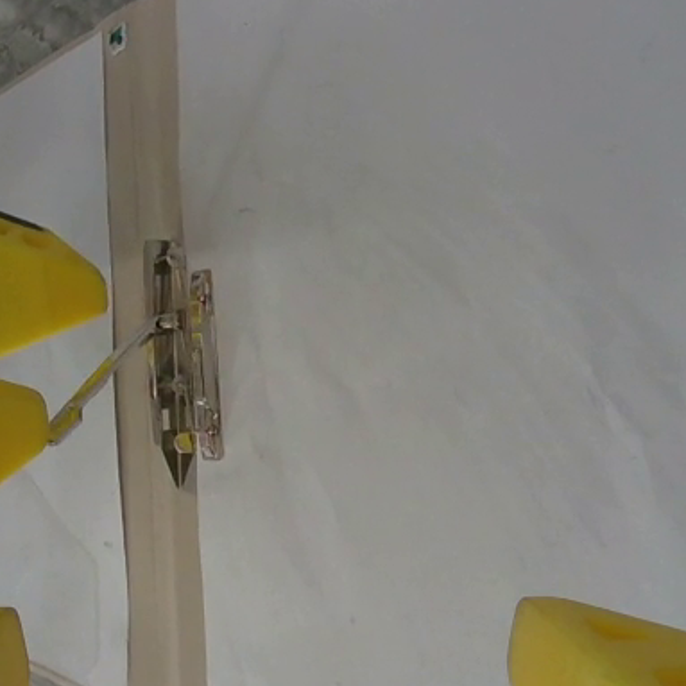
Question: Q: in the tool frame, how should the end effector translate to align with the sheet at column 505, row 190? [m]
Answer: The planar move that aligns the end effector with the sheet at column 505, row 190 is 0.065 metres to the right and 0.036 metres up.

Question: how far in front of the tool tip is the sheet at column 505, row 190, along the approach
[m]
Answer: The sheet at column 505, row 190 lies ahead of the gripper tips, along the gripper axis, by 0.119 metres.

